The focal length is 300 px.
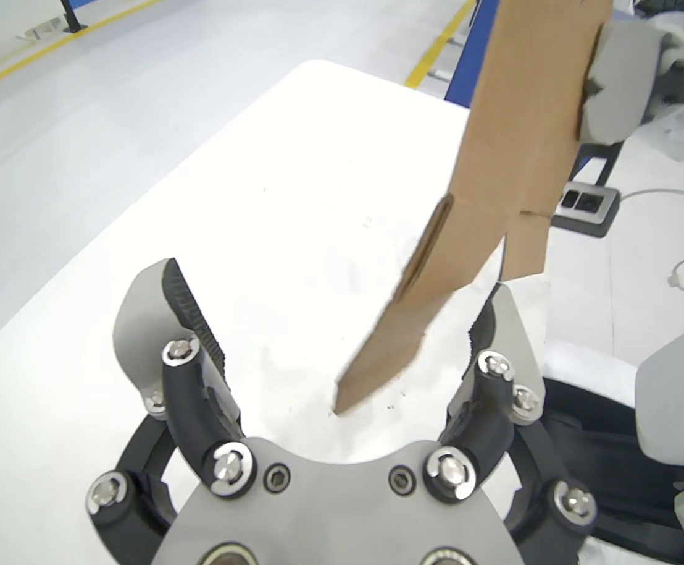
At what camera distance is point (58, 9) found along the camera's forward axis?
1726 millimetres

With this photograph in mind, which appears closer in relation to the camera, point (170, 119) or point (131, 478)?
point (131, 478)

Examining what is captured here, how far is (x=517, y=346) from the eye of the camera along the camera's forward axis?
0.315 feet

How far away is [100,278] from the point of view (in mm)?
352

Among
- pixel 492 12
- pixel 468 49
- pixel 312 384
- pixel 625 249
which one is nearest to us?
pixel 312 384

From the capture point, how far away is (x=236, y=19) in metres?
2.196

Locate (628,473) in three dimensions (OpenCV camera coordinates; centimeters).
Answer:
(61.6, 41.0, 59.5)

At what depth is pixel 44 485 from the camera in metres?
0.248

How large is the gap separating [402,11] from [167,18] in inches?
83.32

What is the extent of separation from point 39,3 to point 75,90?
0.857 metres

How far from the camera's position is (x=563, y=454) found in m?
0.691

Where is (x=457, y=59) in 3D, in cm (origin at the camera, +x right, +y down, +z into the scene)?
(95.1, -183.3, 231.6)

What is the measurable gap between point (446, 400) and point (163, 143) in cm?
172.6

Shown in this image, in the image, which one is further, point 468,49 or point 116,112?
point 116,112

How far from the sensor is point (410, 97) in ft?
2.060

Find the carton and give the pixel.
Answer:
[508,125]

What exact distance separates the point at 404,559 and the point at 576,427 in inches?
38.14

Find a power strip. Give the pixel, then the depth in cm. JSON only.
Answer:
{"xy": [588, 203], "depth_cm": 22.7}

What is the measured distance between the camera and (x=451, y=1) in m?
3.017
